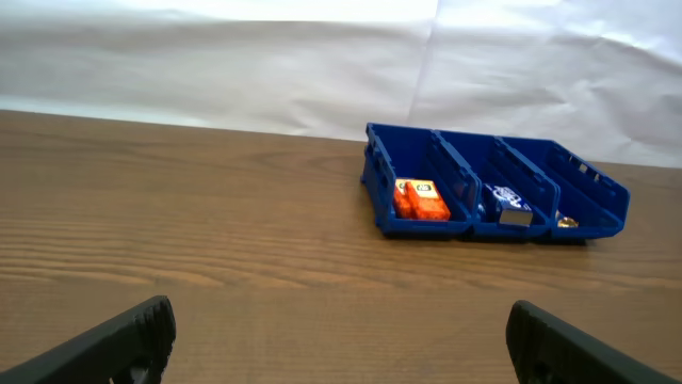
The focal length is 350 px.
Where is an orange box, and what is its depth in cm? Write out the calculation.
Pixel: (427, 204)
Edges: (408, 200), (443, 200)
Span in pixels = 443 - 408 = 35 px
Real span ≈ 4.0 cm
Distance = focal length × real span / span in pixels = 350 × 4.0 / 35 = 40.0 cm
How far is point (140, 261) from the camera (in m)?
0.32
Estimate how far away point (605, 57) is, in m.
0.56
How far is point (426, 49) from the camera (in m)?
0.53
